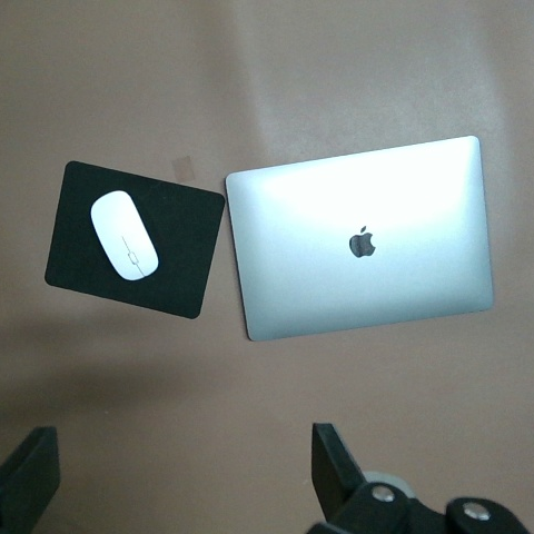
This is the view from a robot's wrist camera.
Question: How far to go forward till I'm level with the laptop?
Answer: 36 cm.

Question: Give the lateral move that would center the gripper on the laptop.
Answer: Right by 20 cm.

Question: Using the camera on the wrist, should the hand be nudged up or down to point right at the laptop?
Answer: Up.

